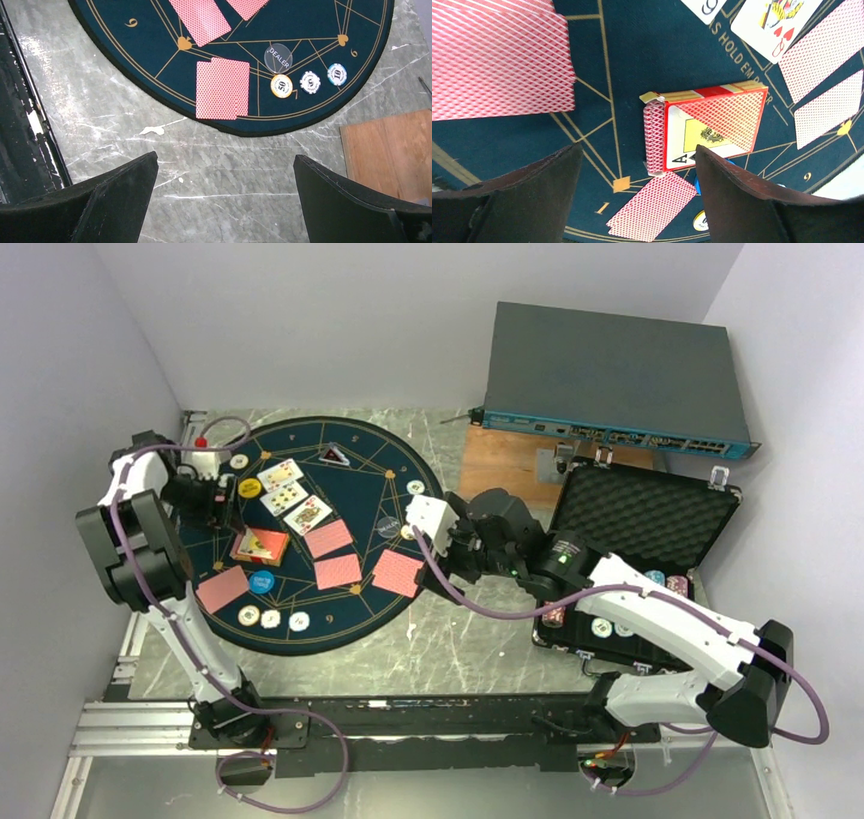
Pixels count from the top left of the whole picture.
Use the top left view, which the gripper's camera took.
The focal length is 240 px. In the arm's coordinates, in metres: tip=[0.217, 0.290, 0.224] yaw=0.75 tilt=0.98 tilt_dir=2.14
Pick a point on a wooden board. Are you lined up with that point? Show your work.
Wooden board: pixel (398, 152)
Going straight down, the gripper lands at: (194, 152)
Offset right in the image ~ 0.384 m
Offset up in the image ~ -0.003 m
Image right, in the arm's axes = (cos(yaw), sin(yaw)) = (cos(0.75), sin(0.75)) = (0.732, 0.682)
Image up, in the arm's axes = (-sin(yaw), cos(yaw)) = (-0.682, 0.732)
Move = offset right * image right + offset up * image up = 0.384 * (0.732, 0.682) + (-0.003) * (-0.682, 0.732) = (0.283, 0.260) m
Target = tip + move = (0.217, 0.290) + (0.283, 0.260) = (0.500, 0.550) m
Length of the move = sqrt(0.283**2 + 0.260**2) = 0.384 m
Lined up (within 0.02 m)? 0.384 >= 0.02, so no
